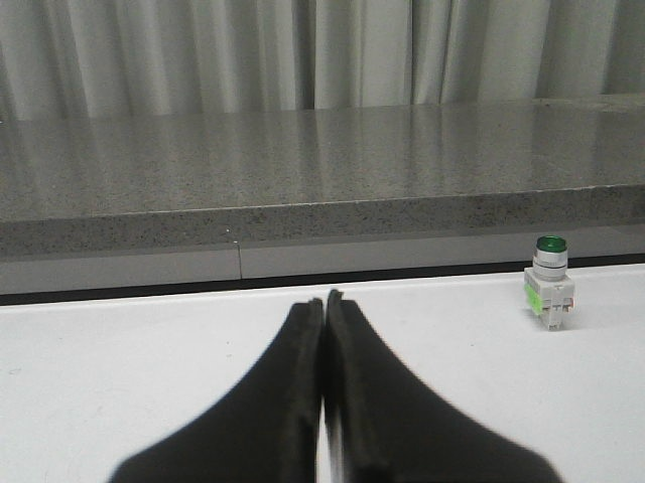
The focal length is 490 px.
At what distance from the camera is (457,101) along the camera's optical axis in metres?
1.11

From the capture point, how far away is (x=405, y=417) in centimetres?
7.0

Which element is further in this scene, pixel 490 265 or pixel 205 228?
pixel 490 265

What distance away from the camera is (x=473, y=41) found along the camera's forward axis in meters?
1.09

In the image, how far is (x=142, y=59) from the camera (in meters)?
1.05

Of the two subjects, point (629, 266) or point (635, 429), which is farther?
point (629, 266)

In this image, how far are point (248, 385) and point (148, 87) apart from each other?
1097mm

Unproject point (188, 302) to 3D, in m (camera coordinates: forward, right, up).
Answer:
(0.519, -0.141, -0.087)

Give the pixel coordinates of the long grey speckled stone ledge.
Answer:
(323, 171)

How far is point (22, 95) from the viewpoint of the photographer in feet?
3.42

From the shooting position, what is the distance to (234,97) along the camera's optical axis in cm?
106.0

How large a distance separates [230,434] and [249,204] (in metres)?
0.45

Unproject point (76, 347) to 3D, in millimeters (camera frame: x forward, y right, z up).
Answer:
(453, -225, -117)

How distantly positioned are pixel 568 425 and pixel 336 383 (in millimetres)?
318

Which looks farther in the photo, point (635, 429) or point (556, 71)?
point (556, 71)

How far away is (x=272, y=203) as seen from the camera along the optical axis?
0.51 metres

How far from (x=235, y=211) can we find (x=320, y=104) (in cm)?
62.7

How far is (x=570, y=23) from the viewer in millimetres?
1115
